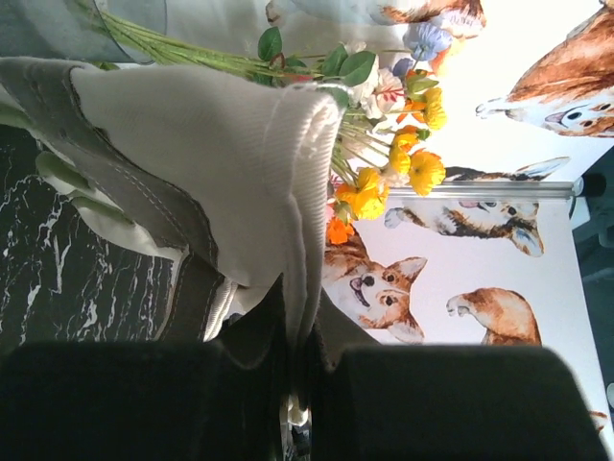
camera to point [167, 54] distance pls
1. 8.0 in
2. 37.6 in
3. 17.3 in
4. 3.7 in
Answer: 3.
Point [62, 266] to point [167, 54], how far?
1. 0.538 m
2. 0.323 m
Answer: 2.
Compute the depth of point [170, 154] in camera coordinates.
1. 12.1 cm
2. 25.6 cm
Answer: 1.
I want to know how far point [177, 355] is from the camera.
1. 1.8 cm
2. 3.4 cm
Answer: 2.
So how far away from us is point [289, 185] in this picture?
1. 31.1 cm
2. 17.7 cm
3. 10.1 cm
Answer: 3.
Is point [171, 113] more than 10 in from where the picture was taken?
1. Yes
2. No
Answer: 2.
